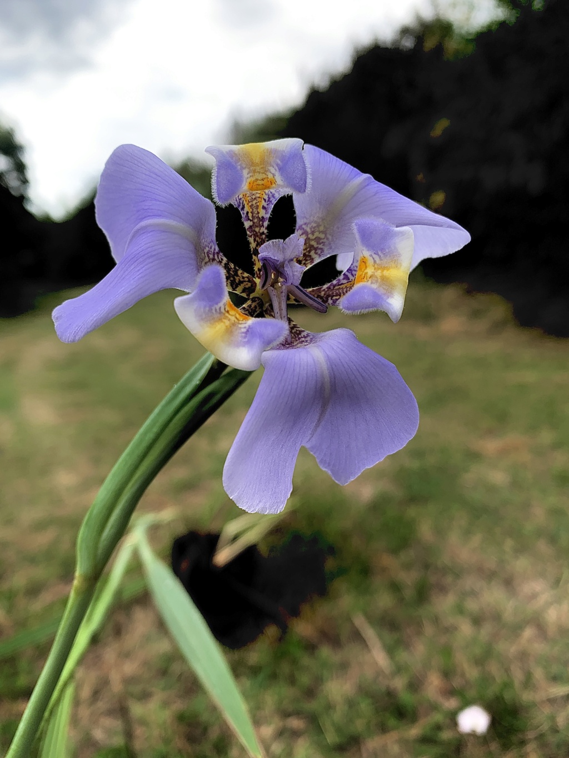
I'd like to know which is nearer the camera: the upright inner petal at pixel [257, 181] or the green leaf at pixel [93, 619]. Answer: upright inner petal
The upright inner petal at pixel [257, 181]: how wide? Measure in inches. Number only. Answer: 0.8
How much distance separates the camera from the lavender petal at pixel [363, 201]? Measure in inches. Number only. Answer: 5.3
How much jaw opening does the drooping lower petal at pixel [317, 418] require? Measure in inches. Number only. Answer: 1.4
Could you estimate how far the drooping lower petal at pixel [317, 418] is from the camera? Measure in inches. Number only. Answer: 4.6
